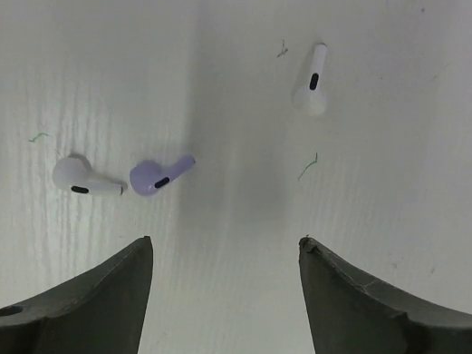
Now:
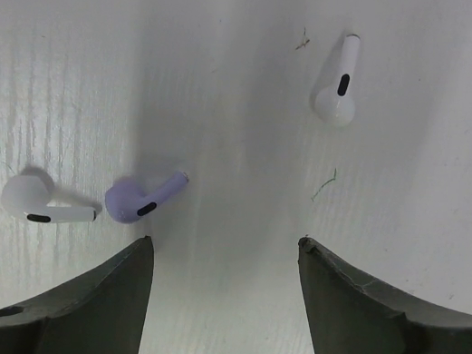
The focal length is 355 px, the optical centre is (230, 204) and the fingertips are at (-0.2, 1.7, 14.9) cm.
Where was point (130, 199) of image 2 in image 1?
[150, 176]
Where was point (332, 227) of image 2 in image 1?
[318, 203]
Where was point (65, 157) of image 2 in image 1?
[100, 144]
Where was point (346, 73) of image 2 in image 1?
[316, 72]
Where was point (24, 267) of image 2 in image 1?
[66, 234]
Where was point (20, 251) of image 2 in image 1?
[63, 221]
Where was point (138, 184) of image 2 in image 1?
[155, 164]
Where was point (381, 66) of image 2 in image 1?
[347, 67]
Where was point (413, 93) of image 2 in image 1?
[376, 89]
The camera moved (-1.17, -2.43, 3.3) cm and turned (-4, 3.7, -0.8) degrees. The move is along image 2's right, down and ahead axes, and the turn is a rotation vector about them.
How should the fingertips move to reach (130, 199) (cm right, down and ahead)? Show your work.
Same point in image 1: (150, 176)
Lens distortion: small
With the camera's turn undone = (150, 176) rotated by (4, -3.7, 0.8) degrees = (125, 149)
Shift in y = 149 − 199 = -50 px
Pixels from centre = 149 − 204 = -55 px
Depth = (focal length × move down − pixels from centre × move ahead) ÷ shift = (355 × (-2.43) − (-55) × 3.3) ÷ (-50) = (-862.65 − (-181.5)) ÷ (-50) = -681.15 ÷ (-50) = 13.6 cm
Right of the camera = (x − centre x) × depth ÷ focal length = (130 − 230) × 13.6 ÷ 355 = -3.8 cm
Down from the camera = (y − centre y) × depth ÷ focal length = (199 − 204) × 13.6 ÷ 355 = -0.2 cm
Offset = (right, down, depth) − fingertips = (-3.8, -0.2, 13.6) − (-0.2, 1.7, 14.9) = (-3.6, -1.9, -1.3) cm
Between the fingers? no
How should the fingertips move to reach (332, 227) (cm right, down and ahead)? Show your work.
Same point in image 1: (318, 203)
Lens distortion: small
With the camera's turn undone = (318, 203) rotated by (4, -3.7, 0.8) degrees = (294, 179)
Shift in y = 179 − 227 = -48 px
Pixels from centre = 179 − 204 = -25 px
Depth = (focal length × move down − pixels from centre × move ahead) ÷ shift = (355 × (-2.43) − (-25) × 3.3) ÷ (-48) = (-862.65 − (-82.5)) ÷ (-48) = -780.15 ÷ (-48) = 16.3 cm
Right of the camera = (x − centre x) × depth ÷ focal length = (332 − 230) × 16.3 ÷ 355 = 4.7 cm
Down from the camera = (y − centre y) × depth ÷ focal length = (227 − 204) × 16.3 ÷ 355 = 1.1 cm
Offset = (right, down, depth) − fingertips = (4.7, 1.1, 16.3) − (-0.2, 1.7, 14.9) = (4.9, -0.6, 1.4) cm
Between the fingers? maybe
